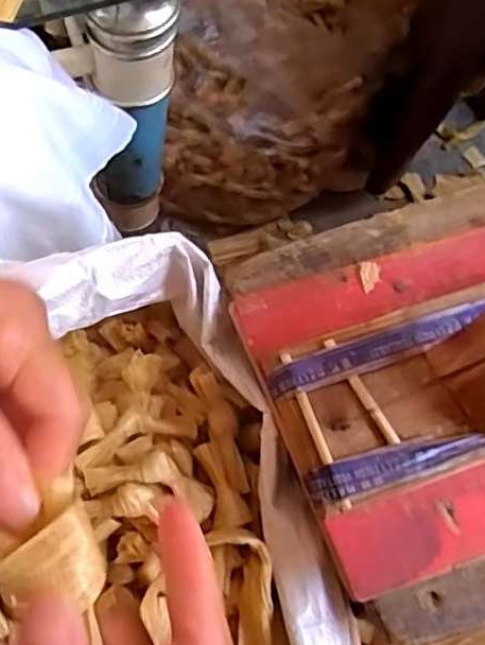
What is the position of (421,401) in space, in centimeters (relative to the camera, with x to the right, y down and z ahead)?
(8.7, 4.0, 36.6)

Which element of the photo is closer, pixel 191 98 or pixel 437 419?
pixel 437 419

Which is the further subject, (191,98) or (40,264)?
(191,98)

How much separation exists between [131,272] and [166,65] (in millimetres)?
274

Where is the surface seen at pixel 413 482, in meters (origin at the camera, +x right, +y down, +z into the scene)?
(0.078, 0.077, 0.345)

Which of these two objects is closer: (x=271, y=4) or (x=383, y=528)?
(x=383, y=528)

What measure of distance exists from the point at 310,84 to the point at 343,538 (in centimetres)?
57.7

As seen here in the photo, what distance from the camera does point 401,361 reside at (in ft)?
1.210

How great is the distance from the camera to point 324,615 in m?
0.368

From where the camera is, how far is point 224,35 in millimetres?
778

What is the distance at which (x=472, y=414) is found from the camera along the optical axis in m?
0.356

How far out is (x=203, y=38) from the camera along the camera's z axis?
762 millimetres

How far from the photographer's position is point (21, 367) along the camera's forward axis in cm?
19.8

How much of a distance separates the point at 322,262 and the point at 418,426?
0.116 meters

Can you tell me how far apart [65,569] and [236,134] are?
0.664 m

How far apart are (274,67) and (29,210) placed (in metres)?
0.453

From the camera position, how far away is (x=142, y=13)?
0.488m

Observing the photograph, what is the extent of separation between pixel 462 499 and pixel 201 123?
0.557 metres

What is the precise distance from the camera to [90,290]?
35.3cm

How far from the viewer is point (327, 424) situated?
0.352 metres

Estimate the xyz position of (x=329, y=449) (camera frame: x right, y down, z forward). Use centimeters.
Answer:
(3.9, 6.3, 34.7)
